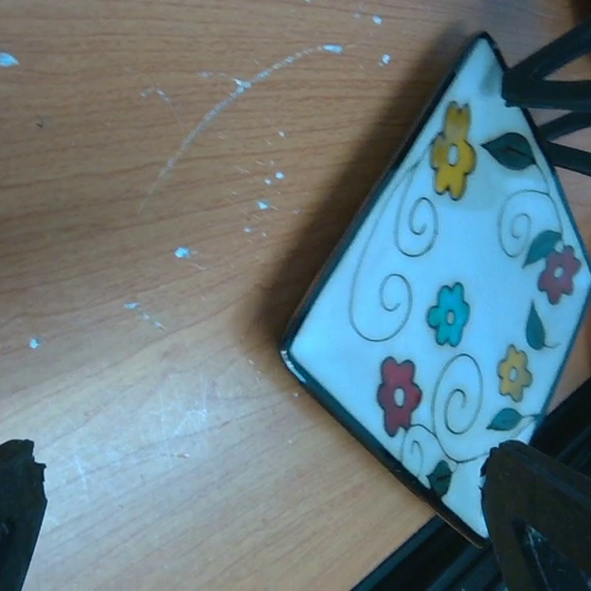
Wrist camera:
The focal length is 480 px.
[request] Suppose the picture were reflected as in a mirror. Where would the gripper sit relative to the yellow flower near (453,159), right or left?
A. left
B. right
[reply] B
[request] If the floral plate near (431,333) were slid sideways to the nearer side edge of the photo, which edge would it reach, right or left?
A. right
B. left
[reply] A
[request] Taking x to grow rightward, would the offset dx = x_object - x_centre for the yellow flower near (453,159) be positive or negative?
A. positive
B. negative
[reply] A
